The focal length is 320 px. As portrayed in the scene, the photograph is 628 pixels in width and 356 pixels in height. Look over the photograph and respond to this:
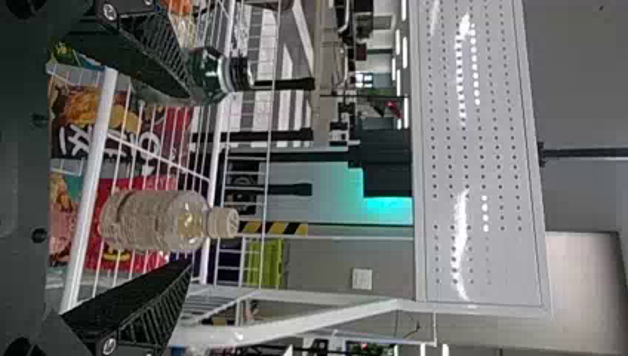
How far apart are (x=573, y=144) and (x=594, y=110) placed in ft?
1.053

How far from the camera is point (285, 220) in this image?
7.409 feet

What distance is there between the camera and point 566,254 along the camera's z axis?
1.928 m

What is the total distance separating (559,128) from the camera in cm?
243.2

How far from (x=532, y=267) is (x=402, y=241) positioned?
164.4 cm

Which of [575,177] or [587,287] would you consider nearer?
[587,287]

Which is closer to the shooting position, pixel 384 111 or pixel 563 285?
pixel 563 285

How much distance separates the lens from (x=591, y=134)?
2381 millimetres

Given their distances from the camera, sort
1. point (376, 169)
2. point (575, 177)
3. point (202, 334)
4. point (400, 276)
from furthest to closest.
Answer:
point (575, 177)
point (400, 276)
point (376, 169)
point (202, 334)

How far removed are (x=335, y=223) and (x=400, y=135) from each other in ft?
2.895

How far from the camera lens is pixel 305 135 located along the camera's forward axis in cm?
180.2

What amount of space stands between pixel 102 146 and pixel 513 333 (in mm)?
2282

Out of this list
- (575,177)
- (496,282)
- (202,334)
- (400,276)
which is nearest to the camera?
(202,334)

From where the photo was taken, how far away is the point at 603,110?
240.6cm

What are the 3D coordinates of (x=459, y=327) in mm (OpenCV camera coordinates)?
(855, 912, 1937)

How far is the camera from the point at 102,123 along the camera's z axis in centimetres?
31.6

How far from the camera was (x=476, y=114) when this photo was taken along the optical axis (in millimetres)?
527

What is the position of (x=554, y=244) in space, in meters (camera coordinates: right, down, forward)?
(1.444, 0.412, 1.950)

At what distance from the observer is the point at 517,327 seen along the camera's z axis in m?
1.883

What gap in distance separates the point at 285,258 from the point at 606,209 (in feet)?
6.821

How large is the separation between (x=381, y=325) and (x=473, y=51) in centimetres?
180.2

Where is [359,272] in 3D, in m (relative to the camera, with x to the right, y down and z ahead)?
(0.258, 0.610, 2.055)

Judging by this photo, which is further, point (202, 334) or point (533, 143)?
point (533, 143)
